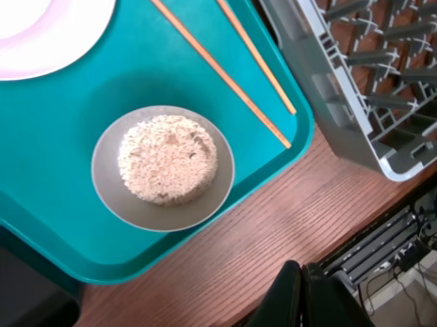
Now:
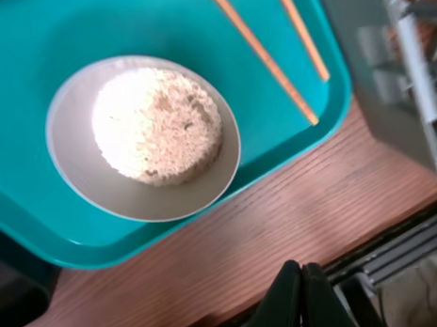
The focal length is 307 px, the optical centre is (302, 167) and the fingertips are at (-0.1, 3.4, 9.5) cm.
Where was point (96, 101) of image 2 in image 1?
[122, 142]
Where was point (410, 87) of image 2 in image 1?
[350, 112]
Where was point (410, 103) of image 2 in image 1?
[355, 124]
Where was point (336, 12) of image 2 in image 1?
[296, 65]
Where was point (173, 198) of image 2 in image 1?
[182, 213]
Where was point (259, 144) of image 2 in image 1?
[248, 166]
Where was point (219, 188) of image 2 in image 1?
[218, 201]
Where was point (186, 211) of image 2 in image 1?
[193, 222]
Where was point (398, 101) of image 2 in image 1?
[347, 123]
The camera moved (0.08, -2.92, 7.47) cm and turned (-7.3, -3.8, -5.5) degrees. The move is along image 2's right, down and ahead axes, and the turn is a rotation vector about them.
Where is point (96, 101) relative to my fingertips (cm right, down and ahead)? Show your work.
Match in image 1: (122, 142)
Lens distortion: small
Corrected for the turn = (122, 142) rotated by (7.3, 3.8, 5.5) degrees = (150, 88)
Parallax in x = 150 - 96 = 54 px
Pixels from centre = 150 - 302 = -152 px
Depth = (focal length * move right - pixels from centre * move ahead) / parallax = (307 * 0.08 - (-152) * 7.47) / 54 = (24.56 - (-1135.44)) / 54 = 1160 / 54 = 21.5 cm
Right of the camera: about -14.6 cm
Down from the camera: about -4.7 cm
From the fingertips = (right, down, depth) - fingertips = (-14.6, -4.7, 21.5) - (-0.1, 3.4, 9.5) = (-14.5, -8.1, 12.0) cm
If I closed now, would that point be between the fingertips? no
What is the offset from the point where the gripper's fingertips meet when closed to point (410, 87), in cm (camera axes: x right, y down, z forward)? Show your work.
Match in image 1: (350, 112)
Lens distortion: small
Corrected for the turn = (350, 112) rotated by (7.3, 3.8, 5.5) degrees = (380, 76)
Parallax in x = 380 - 410 = -30 px
Pixels from centre = 380 - 302 = 78 px
Depth = (focal length * move right - pixels from centre * move ahead) / parallax = (307 * 0.08 - 78 * 7.47) / (-30) = (24.56 - 582.66) / (-30) = -558.1 / (-30) = 18.6 cm
Right of the camera = (x - centre x) * depth / focal length = (410 - 302) * 18.6 / 307 = 6.5 cm
Down from the camera = (y - centre y) * depth / focal length = (87 - 167) * 18.6 / 307 = -4.8 cm
From the fingertips = (right, down, depth) - fingertips = (6.5, -4.8, 18.6) - (-0.1, 3.4, 9.5) = (6.6, -8.2, 9.1) cm
If I closed now, would that point be between the fingertips? no
